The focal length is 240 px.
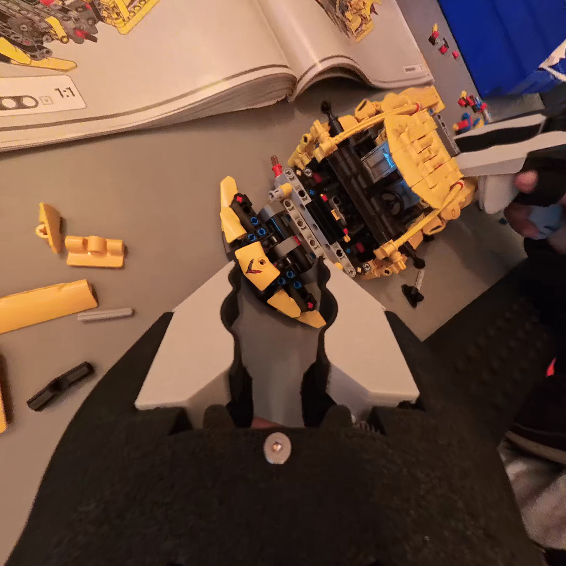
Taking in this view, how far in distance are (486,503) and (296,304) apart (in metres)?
0.119

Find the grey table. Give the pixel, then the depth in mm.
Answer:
(171,189), 152 mm

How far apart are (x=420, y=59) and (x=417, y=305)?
33.0 centimetres

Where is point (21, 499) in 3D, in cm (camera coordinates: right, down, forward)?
(-11.3, 9.3, 10.2)

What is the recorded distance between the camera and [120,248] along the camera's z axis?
0.422ft

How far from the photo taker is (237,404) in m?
0.145

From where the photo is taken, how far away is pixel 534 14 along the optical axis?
0.301m

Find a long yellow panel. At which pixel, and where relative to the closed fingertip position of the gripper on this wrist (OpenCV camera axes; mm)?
(46, 303), offset (-111, 24, -41)

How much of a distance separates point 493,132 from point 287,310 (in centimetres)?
26.2

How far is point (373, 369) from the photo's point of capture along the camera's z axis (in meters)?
0.071

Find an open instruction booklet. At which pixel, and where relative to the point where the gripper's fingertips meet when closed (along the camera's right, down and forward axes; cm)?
(183,61), offset (-6.4, -12.9, 0.1)

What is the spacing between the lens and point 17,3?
0.131 m

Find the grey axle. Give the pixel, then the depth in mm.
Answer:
[104, 314], 123 mm

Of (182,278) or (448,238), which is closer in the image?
(182,278)

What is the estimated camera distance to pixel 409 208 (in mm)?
184

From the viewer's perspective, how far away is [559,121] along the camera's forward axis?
0.205 meters

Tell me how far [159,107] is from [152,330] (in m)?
0.146

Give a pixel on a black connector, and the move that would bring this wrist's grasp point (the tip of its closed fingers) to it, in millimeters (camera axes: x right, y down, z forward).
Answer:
[58,386], offset (-104, 62, -43)

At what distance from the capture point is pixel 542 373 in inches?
9.88

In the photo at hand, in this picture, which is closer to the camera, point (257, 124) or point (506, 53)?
point (257, 124)

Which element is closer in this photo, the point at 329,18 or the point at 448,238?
the point at 329,18

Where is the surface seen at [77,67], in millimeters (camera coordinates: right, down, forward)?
(-119, -125, 138)
